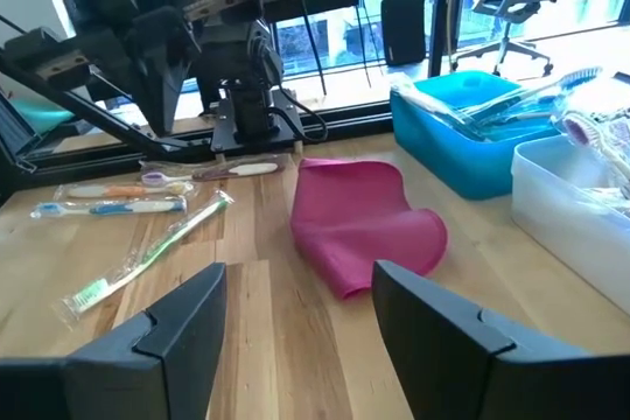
**Question:** how far the blue bin @ (468, 162) from gripper fingers
In mm, please. Leave out the unit.
**Answer:** 307

